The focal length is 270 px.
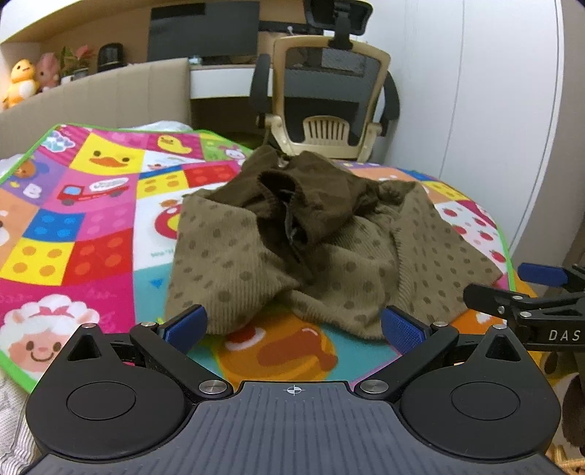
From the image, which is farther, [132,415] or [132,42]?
[132,42]

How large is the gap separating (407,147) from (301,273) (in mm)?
981

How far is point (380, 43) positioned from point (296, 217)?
131.5 centimetres

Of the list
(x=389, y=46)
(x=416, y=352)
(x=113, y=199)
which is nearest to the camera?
(x=416, y=352)

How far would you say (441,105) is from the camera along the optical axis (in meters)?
0.762

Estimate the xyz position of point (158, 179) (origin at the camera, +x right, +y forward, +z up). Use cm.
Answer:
(-25.3, 46.4, 11.4)

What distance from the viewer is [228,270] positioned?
215 millimetres

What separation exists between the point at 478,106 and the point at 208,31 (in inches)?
58.71

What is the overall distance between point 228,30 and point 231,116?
1.868ft

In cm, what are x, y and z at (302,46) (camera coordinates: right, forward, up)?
(3.3, 79.9, 69.0)

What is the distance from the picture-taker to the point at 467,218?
43.2cm

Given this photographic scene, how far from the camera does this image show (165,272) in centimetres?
26.1

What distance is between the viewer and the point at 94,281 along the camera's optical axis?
235mm

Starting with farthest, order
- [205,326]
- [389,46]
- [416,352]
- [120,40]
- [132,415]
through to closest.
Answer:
[120,40] → [389,46] → [205,326] → [416,352] → [132,415]

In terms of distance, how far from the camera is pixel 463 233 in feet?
1.245

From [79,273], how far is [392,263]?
339mm

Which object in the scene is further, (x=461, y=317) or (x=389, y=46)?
(x=389, y=46)

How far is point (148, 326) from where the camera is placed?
0.089m

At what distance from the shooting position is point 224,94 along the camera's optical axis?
119.8cm

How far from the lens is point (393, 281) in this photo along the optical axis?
9.42 inches

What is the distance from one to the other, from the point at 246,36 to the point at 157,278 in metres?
1.660

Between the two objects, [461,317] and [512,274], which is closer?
[461,317]

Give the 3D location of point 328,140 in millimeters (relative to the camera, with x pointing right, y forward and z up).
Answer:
(143, 1054, 406)
